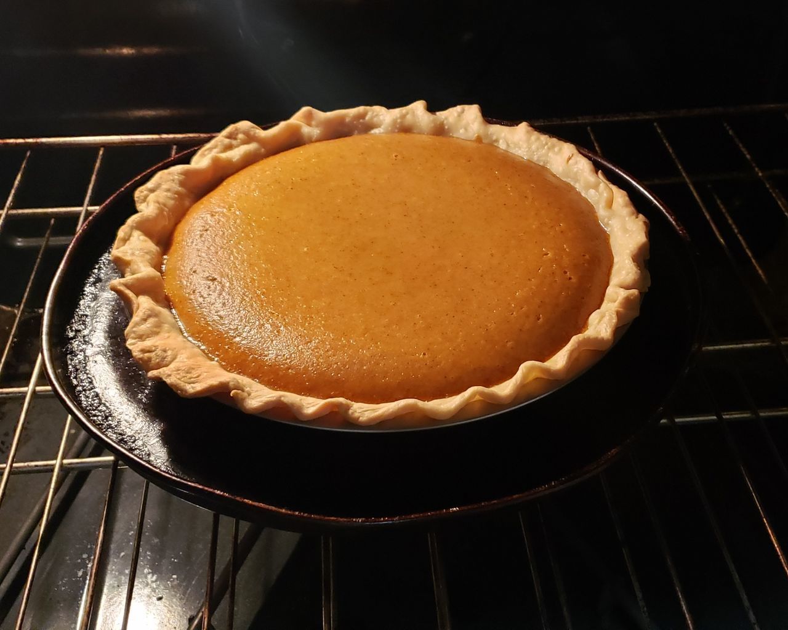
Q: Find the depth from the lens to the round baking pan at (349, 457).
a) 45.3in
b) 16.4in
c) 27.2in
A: b
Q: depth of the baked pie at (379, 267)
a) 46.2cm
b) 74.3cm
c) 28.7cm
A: a
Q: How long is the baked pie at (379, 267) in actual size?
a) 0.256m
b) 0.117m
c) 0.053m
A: a
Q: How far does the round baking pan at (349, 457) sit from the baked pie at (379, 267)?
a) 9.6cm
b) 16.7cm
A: a
